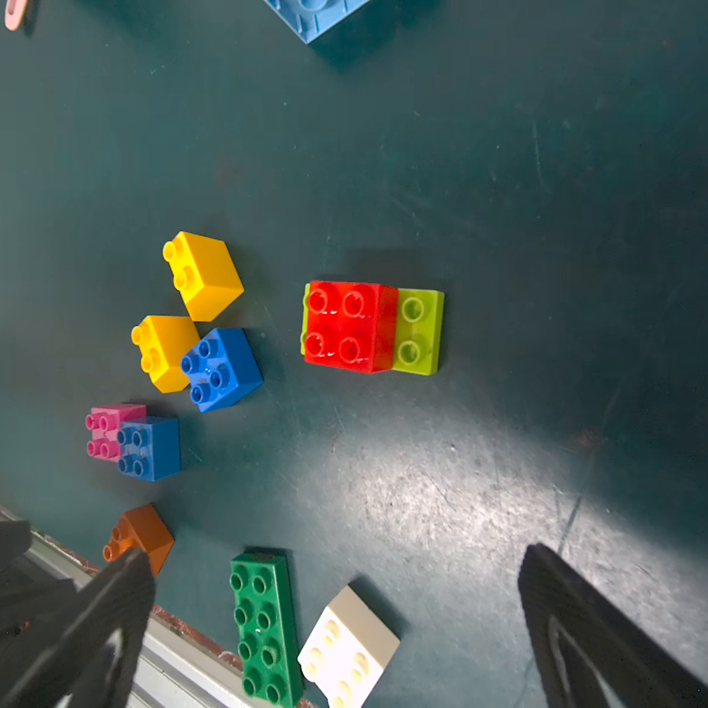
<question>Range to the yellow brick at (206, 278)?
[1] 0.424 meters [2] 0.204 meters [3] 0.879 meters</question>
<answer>[2] 0.204 meters</answer>
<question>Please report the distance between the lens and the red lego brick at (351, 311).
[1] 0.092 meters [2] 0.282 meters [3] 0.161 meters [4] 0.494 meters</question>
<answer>[3] 0.161 meters</answer>
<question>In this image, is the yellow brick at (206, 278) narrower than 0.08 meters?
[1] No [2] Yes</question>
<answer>[2] Yes</answer>
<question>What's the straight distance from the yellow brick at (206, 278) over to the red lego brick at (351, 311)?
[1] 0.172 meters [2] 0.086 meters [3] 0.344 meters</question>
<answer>[2] 0.086 meters</answer>
